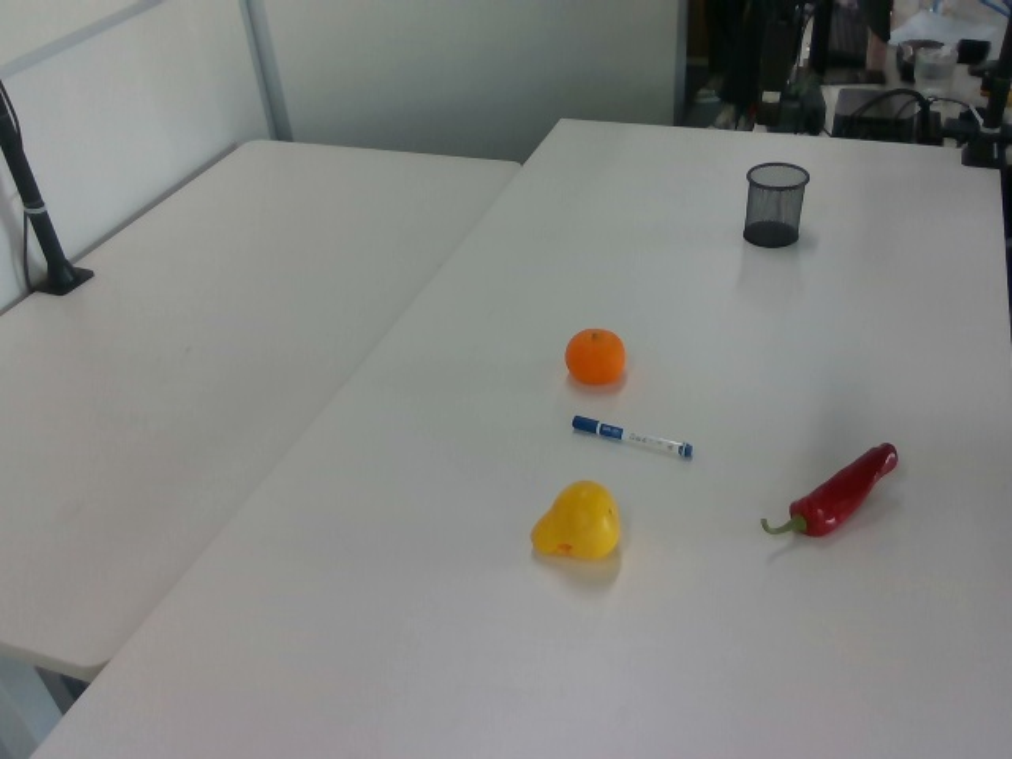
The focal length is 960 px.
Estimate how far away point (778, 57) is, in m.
0.916
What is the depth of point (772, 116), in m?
0.961
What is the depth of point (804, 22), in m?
0.966
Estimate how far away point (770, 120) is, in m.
0.965
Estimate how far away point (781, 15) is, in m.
0.926
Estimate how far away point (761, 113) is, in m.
0.963
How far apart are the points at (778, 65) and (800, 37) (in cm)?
3.3
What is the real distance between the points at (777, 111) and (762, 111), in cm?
1.5
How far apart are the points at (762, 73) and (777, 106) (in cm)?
4.8
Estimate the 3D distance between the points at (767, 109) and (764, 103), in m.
0.007
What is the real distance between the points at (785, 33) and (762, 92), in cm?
6.6
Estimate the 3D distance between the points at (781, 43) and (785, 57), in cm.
1.3
